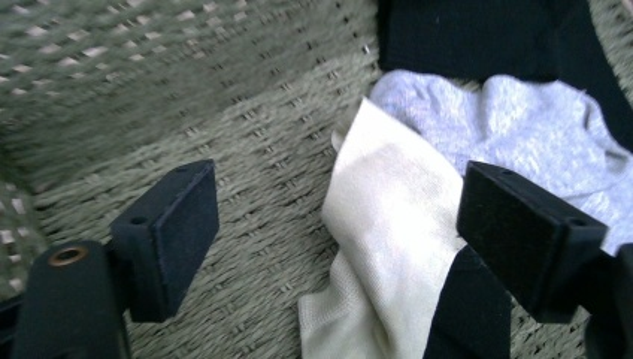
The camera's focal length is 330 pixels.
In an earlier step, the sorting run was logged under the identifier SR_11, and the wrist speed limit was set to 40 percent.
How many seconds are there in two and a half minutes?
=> There are 150 seconds in two and a half minutes.
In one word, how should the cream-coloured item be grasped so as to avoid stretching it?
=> Gently
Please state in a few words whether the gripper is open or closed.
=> The gripper is open.
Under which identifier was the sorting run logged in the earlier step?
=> The sorting run was logged under the identifier SR_11.
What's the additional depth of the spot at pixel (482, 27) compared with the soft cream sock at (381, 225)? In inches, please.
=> 2.4 inches.
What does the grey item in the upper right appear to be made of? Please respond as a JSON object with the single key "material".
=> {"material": "fabric"}
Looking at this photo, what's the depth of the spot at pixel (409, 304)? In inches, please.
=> 5.4 inches.
